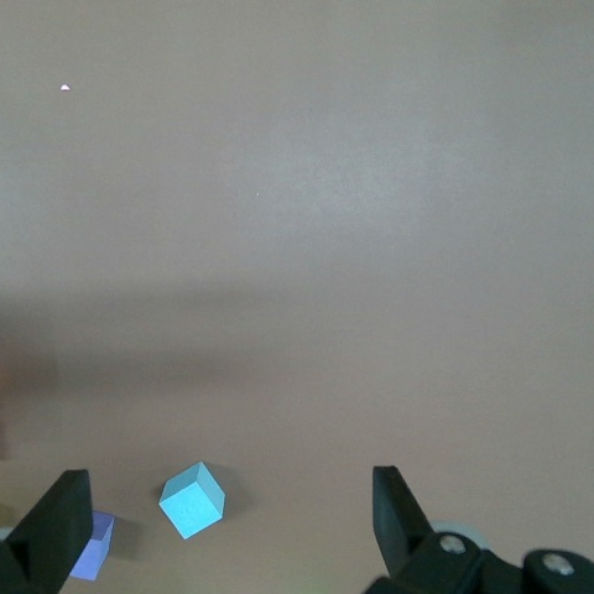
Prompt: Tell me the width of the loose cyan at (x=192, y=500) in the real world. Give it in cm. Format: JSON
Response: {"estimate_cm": 7.8}

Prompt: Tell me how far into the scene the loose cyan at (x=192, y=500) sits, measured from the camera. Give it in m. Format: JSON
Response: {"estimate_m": 0.617}

